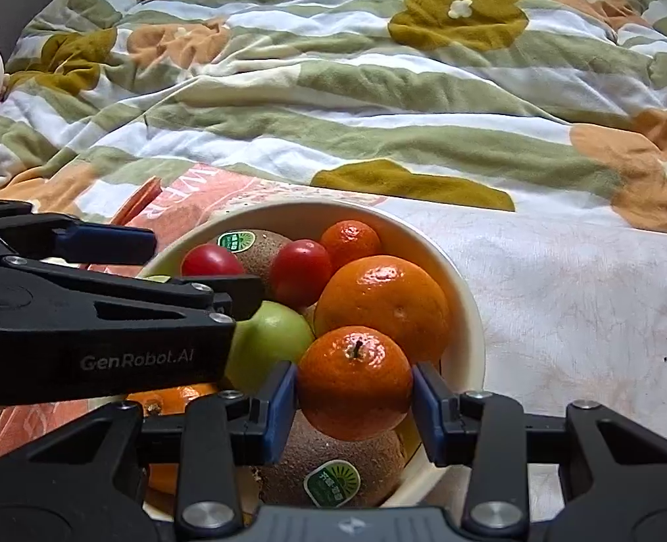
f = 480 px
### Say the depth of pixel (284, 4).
100.2 cm

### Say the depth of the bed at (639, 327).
23.2 cm

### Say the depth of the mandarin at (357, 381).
13.0 cm

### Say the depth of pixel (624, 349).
22.6 cm

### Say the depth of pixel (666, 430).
19.4 cm

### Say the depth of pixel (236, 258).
24.7 cm

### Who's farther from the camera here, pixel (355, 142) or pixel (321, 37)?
Pixel (321, 37)

